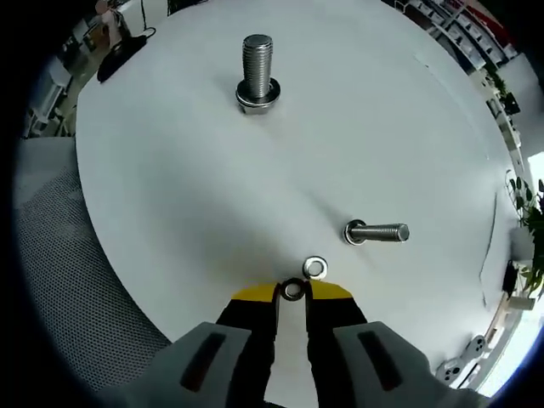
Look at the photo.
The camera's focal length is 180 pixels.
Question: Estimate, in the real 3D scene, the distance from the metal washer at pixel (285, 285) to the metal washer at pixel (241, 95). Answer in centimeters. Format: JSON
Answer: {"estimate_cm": 14.7}

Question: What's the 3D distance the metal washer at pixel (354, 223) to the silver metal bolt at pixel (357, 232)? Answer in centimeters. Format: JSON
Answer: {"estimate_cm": 1.1}

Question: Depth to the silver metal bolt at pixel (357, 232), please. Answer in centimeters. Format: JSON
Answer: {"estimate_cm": 11.4}

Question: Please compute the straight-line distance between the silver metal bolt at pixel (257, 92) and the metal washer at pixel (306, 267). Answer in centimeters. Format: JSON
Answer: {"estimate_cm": 13.5}

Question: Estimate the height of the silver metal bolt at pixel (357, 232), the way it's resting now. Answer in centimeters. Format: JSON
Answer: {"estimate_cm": 6.1}

